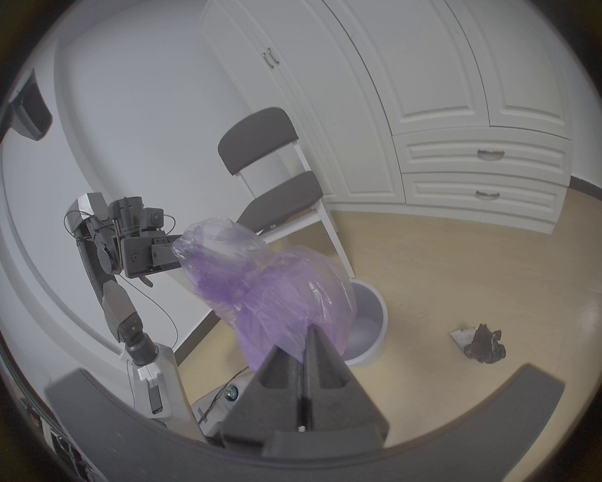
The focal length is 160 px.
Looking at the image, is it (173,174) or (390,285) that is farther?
(173,174)

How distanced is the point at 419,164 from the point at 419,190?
13.7 cm

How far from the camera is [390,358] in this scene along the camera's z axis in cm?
40.7

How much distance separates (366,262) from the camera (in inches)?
29.27

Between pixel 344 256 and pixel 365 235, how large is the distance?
1.048 feet

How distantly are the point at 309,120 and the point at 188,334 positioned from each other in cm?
144.0

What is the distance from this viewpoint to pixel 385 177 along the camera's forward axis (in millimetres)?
743

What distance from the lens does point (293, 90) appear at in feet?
2.138

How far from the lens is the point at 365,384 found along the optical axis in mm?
383

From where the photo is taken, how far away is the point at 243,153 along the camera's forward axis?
0.701 m

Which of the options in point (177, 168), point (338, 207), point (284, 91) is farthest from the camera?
point (338, 207)

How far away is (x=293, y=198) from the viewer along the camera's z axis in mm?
535

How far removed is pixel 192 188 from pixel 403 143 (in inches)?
45.14

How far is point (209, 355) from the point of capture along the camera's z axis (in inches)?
29.11

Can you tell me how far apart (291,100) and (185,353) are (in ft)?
5.367

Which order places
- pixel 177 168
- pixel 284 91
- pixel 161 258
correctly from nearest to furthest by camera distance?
1. pixel 161 258
2. pixel 284 91
3. pixel 177 168

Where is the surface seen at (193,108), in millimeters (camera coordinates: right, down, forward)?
(-666, -821, 712)

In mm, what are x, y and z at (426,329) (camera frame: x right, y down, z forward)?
(410, 287, 409)

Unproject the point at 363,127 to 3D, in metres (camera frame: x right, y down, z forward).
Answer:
(0.282, -0.516, 0.621)

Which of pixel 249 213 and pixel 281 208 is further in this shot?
pixel 249 213

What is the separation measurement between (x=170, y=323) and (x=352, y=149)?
1.403 metres

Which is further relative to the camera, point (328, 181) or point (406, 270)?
point (328, 181)

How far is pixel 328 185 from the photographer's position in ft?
3.441
